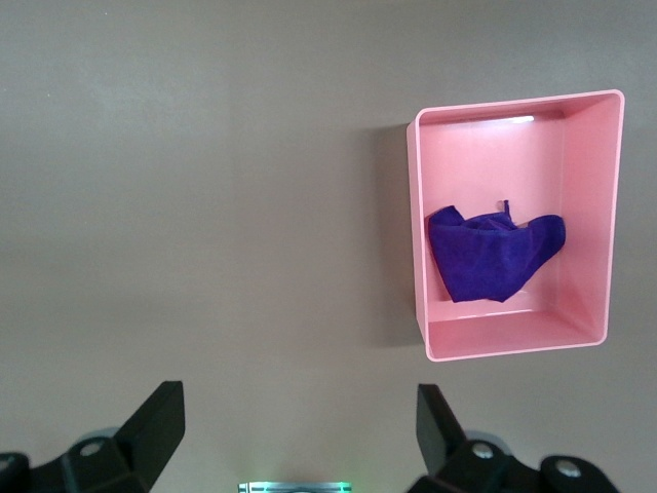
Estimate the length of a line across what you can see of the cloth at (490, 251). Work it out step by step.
True size ~ 19.1 cm
Edges: (434, 258), (563, 244)
Size in the image = sqrt((563 - 434)**2 + (258 - 244)**2) = 130 px
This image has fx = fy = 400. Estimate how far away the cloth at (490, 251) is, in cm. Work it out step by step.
Depth = focal length * true size / size in the image = 400 * 19.1 / 130 = 58.8 cm
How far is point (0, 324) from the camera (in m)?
0.611
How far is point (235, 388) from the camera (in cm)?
64.3
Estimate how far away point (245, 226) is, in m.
0.578
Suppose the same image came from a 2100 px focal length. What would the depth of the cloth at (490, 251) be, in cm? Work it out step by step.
Depth = focal length * true size / size in the image = 2100 * 19.1 / 130 = 308.5 cm
